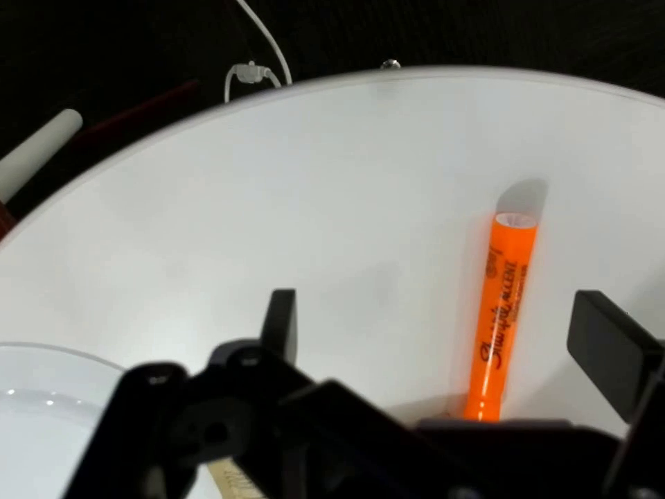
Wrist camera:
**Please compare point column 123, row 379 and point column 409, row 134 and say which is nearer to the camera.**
Point column 123, row 379, by the look of it.

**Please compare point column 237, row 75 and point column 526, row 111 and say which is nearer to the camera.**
Point column 526, row 111, by the look of it.

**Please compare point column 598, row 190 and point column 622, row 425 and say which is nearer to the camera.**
Point column 598, row 190, by the look of it.

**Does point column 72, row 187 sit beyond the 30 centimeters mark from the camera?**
no

